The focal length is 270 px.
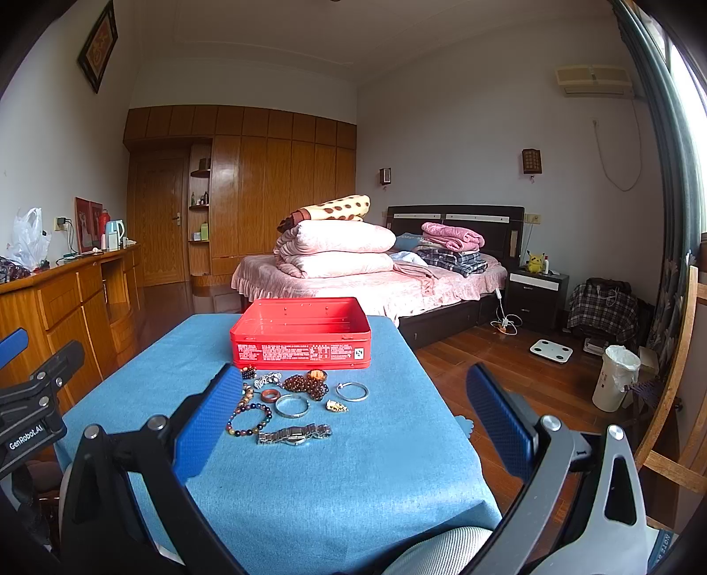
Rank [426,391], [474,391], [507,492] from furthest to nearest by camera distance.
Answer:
[507,492] > [426,391] > [474,391]

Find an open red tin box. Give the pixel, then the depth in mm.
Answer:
(302, 336), 444 mm

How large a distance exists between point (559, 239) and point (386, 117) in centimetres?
294.6

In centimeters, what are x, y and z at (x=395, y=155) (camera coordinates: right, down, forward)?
(56.9, -187.0, 342.2)

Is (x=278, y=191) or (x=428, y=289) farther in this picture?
(x=278, y=191)

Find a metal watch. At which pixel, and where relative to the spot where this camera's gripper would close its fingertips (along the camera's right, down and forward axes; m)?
[295, 435], offset (-0.071, 0.135, 0.156)

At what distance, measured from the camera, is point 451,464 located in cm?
24.4

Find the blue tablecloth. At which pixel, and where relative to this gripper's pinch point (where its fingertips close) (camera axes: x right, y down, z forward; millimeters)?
[331,478], offset (-25, 157, 103)

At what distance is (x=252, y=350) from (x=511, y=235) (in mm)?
2549

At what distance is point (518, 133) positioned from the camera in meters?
2.003

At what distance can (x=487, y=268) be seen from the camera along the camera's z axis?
2.052 meters

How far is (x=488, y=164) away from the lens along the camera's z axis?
2364 millimetres

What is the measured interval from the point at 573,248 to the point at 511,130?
1.310m

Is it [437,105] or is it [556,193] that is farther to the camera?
[437,105]

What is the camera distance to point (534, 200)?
80.10 inches

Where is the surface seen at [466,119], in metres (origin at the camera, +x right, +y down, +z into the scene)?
(1.266, -1.930, 2.436)

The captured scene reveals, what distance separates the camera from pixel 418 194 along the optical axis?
126.49 inches

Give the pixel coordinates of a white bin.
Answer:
[616, 376]

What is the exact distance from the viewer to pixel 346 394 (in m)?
0.388

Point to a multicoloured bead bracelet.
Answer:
(249, 418)

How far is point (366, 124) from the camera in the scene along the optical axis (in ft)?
12.473

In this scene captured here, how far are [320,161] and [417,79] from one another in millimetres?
1942

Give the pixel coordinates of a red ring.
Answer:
[271,395]
